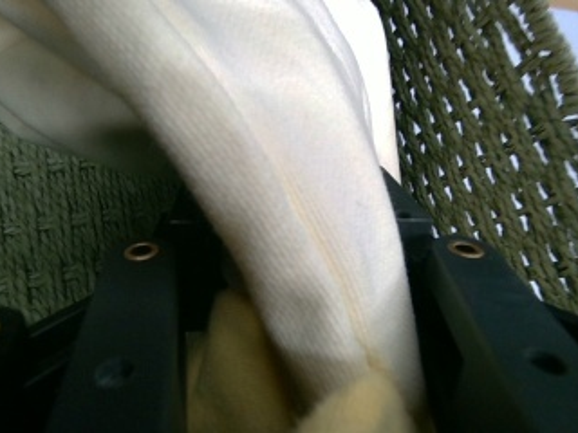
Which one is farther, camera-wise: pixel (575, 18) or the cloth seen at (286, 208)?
pixel (575, 18)
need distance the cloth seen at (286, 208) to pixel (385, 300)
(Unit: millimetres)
roughly 26mm
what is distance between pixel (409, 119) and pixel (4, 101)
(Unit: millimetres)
roughly 176mm
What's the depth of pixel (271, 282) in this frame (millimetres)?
roughly 67mm
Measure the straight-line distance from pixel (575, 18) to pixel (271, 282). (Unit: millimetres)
roughly 520mm
